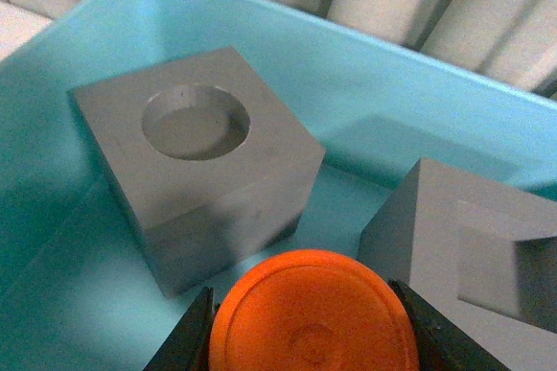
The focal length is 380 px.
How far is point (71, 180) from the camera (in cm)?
22.3
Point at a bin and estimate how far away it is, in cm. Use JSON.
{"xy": [25, 164], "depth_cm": 18.3}
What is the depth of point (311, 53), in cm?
21.8
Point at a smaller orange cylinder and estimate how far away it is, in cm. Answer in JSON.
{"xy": [314, 340], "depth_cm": 8.3}
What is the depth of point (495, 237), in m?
0.18
